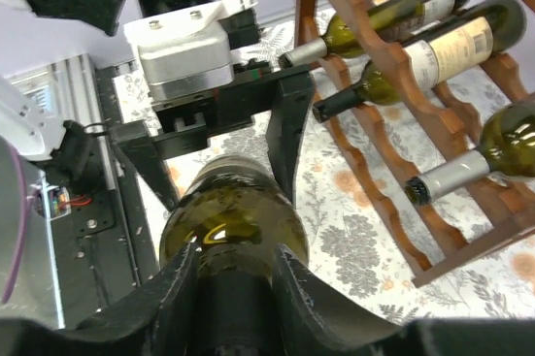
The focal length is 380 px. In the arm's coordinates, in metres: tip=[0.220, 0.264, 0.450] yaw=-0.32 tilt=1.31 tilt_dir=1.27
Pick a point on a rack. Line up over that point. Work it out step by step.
Rack: at (516, 211)
Going straight down, the gripper lands at: (236, 257)
Error right in the picture ≈ 0.227 m
Error up in the picture ≈ 0.086 m
Picture right, in the arm's axes = (cos(yaw), sin(yaw)) = (cos(-0.32), sin(-0.32)) = (0.949, -0.315)
Picture up, in the arm's axes = (-sin(yaw), cos(yaw)) = (0.315, 0.949)
Move = error right * picture right + error up * picture up = 0.227 * (0.949, -0.315) + 0.086 * (0.315, 0.949) = (0.243, 0.010) m
Goal = tip + move = (0.220, 0.264) + (0.243, 0.010) = (0.463, 0.274) m
Length of the move = sqrt(0.243^2 + 0.010^2) = 0.243 m
Already lined up (within 0.02 m)? 0.243 >= 0.02, so no
